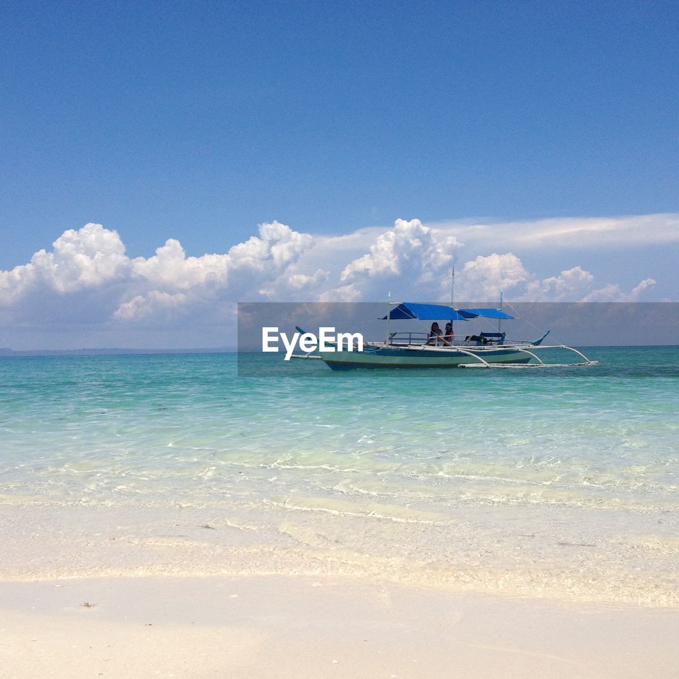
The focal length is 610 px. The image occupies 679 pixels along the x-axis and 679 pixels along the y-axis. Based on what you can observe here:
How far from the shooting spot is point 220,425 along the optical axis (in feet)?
46.1

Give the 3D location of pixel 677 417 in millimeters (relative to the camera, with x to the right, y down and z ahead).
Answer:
(8139, 1873, 14648)

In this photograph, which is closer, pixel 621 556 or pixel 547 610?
pixel 547 610

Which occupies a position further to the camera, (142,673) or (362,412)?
(362,412)

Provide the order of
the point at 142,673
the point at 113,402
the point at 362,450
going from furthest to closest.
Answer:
the point at 113,402
the point at 362,450
the point at 142,673

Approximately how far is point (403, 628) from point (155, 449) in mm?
8136

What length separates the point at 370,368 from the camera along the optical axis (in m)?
40.2

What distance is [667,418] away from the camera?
47.1 ft

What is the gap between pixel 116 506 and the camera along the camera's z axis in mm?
6891

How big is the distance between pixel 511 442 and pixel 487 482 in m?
3.51

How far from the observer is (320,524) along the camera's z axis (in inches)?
237

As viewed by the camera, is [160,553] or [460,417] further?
[460,417]

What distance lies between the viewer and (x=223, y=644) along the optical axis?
3404 millimetres

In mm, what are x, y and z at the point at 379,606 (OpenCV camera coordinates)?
(258, 1742, 3971)

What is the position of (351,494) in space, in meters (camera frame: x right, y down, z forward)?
(0.14, 1.88, 7.35)

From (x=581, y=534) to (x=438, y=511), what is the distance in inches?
59.0

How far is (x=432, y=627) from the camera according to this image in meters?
3.63

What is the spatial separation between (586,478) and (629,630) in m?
4.85

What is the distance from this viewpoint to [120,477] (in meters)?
8.49

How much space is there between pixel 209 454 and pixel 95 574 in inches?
221

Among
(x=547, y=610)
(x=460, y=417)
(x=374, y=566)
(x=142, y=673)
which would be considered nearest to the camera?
(x=142, y=673)

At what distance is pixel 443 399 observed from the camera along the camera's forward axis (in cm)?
2114

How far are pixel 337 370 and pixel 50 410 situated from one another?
948 inches
